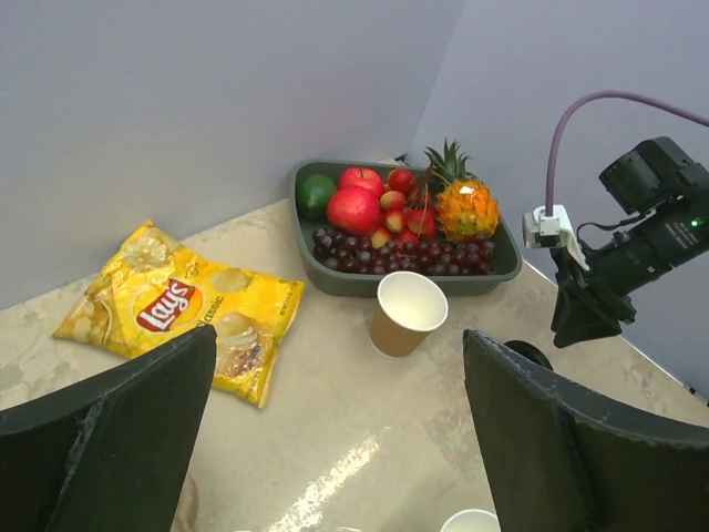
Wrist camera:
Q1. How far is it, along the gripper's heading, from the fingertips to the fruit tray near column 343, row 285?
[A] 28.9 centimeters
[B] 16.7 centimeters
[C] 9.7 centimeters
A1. A

